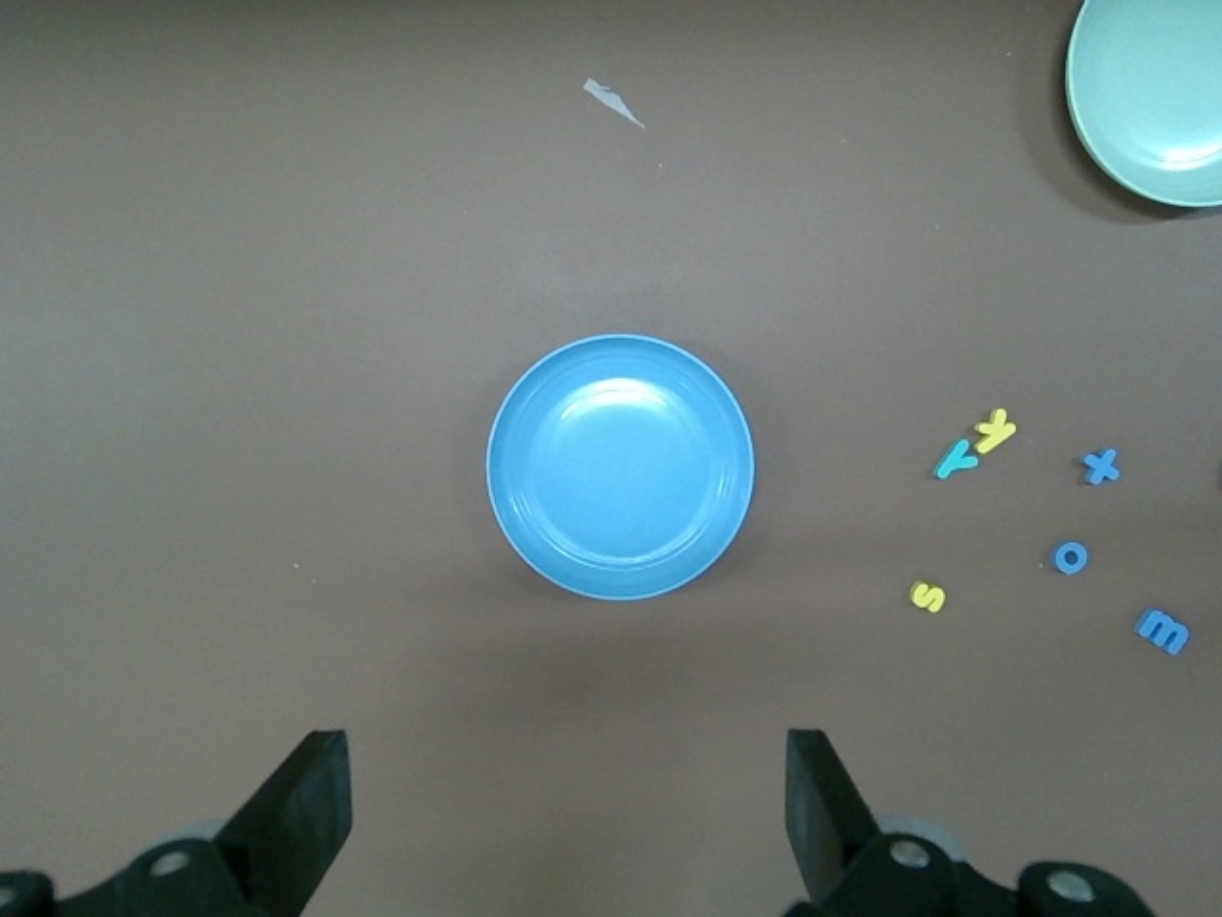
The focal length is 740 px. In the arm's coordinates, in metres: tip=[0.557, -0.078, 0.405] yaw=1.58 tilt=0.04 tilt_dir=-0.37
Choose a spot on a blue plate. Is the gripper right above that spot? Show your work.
Blue plate: pixel (621, 457)
Spot straight below the gripper: (611, 483)
Gap right in the picture ≈ 0.008 m
Gap up in the picture ≈ 0.020 m
Picture right, in the arm's axes = (cos(yaw), sin(yaw)) = (cos(1.58), sin(1.58)) = (-0.009, 1.000)
Picture up, in the arm's axes = (-sin(yaw), cos(yaw)) = (-1.000, -0.009)
Move = gap right × picture right + gap up × picture up = 0.008 × (-0.009, 1.000) + 0.020 × (-1.000, -0.009) = (-0.020, 0.008) m
New position = tip + move = (0.557, -0.078) + (-0.020, 0.008) = (0.537, -0.070) m
Length of the move = √((-0.020)² + 0.008²) = 0.022 m
Lined up (within 0.02 m)? 0.022 ≥ 0.02, so no
